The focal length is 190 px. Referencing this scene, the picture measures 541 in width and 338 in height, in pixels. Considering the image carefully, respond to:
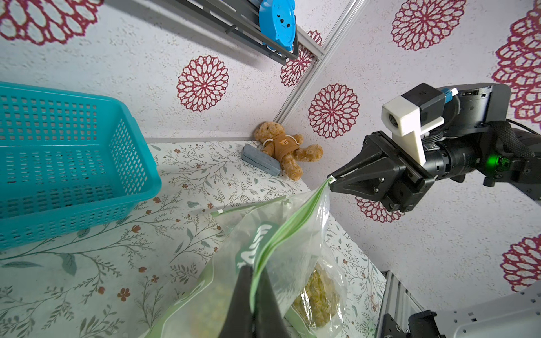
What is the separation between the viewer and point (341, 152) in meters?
0.81

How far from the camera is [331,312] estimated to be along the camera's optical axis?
13.57 inches

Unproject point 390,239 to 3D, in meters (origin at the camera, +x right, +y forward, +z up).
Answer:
(0.502, 0.710, -0.253)

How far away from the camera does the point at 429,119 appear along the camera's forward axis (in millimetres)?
203

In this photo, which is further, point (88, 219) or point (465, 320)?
point (465, 320)

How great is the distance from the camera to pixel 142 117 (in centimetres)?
50.0

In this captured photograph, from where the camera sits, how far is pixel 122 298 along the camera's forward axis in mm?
287

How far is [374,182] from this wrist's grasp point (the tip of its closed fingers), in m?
0.23

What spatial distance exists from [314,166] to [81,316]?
0.84 metres

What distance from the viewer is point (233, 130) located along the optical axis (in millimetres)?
782

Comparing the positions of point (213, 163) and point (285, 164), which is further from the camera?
point (285, 164)

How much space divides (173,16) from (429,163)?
50.6 centimetres

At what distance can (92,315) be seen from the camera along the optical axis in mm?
261

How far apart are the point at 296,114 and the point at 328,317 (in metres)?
0.77

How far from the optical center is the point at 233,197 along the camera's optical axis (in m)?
0.54

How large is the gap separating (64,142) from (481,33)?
3.471 feet

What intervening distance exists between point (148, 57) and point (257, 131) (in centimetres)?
52.0

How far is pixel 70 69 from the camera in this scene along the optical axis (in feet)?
1.14

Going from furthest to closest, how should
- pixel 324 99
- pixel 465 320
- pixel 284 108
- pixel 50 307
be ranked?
1. pixel 284 108
2. pixel 324 99
3. pixel 465 320
4. pixel 50 307

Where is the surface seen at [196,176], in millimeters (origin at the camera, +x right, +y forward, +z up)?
(-167, 523, -23)

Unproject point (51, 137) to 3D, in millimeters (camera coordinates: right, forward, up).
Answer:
(-397, 365, 55)

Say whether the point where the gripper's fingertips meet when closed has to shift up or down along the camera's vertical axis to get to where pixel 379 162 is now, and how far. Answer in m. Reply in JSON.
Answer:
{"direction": "up", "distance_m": 0.057}

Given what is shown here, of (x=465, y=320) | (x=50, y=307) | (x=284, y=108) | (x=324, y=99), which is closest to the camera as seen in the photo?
(x=50, y=307)

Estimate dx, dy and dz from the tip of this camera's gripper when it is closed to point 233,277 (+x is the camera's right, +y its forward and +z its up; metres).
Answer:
(-0.029, 0.137, -0.075)

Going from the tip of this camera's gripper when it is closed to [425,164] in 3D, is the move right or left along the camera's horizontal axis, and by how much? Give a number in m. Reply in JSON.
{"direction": "right", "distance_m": 0.209}

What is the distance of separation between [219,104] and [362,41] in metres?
0.58

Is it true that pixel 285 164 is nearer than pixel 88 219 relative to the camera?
No
